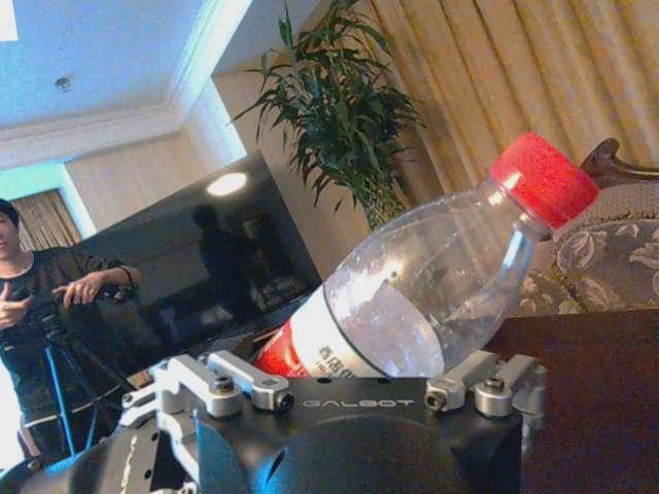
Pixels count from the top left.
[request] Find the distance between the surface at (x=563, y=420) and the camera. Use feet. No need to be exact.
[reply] Roughly 1 ft.
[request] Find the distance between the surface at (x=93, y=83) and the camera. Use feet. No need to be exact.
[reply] Roughly 8 ft.
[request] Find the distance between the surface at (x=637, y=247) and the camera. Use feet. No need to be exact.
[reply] Roughly 4 ft.
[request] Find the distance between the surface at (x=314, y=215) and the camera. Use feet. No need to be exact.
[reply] Roughly 10 ft.
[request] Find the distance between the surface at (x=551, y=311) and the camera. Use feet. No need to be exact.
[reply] Roughly 4 ft.
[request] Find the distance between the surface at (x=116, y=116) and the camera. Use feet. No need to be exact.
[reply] Roughly 10 ft.
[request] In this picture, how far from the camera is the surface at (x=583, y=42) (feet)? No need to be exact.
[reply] I'd say 6 ft.
